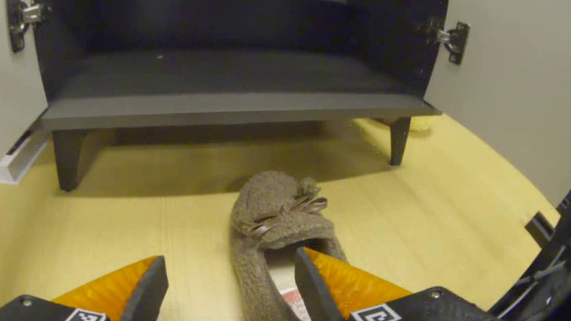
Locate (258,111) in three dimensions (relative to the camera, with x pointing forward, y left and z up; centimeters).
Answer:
(20.3, 2.0, 4.2)

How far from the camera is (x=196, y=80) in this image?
229 mm

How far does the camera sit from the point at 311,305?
4.49 inches

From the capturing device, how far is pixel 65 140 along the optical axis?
187 millimetres

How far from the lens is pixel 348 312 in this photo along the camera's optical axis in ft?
0.298

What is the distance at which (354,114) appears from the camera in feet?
0.786

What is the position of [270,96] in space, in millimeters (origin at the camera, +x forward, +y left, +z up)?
(226, 12, 62)

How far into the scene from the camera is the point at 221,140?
0.340 metres

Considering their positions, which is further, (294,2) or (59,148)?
(294,2)

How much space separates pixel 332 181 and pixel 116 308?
0.277m

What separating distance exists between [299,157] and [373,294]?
0.256 meters

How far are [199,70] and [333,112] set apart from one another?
0.144 m

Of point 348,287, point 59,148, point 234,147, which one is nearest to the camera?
point 348,287

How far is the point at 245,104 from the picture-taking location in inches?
8.13

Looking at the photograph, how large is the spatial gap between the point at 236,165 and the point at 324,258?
0.633ft

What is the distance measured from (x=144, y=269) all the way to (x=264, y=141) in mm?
262

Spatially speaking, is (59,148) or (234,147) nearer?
(59,148)

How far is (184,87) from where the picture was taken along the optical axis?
214 mm

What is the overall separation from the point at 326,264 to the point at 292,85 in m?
0.189

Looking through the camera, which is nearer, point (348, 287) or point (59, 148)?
point (348, 287)

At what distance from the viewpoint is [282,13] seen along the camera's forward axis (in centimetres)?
35.2

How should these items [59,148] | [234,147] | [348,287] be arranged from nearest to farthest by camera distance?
[348,287] < [59,148] < [234,147]

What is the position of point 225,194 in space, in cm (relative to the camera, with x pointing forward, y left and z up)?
(27.0, 6.0, -4.0)
